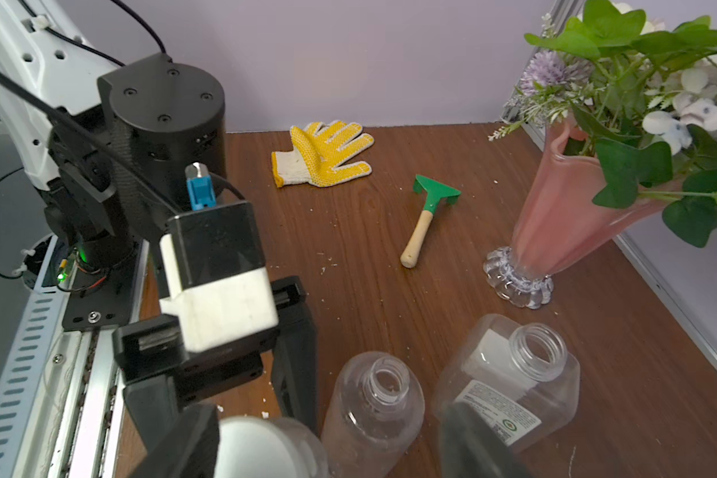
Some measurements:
Prompt: Suppose a tracker confused the two and placed the slim bottle seen at (375, 408) at the square labelled bottle seen at (512, 372)'s location. In the image, is its error toward the left or right?
(A) right (B) left
Response: A

Prompt: To slide the square labelled bottle seen at (512, 372) to the horizontal centre of the photo, which way should it move, right or left?
(A) right (B) left
Response: B

Prompt: As seen from the camera, a string stretched from the slim bottle seen at (375, 408) to the gripper would run in which direction, right or left?
(A) left (B) right
Response: A

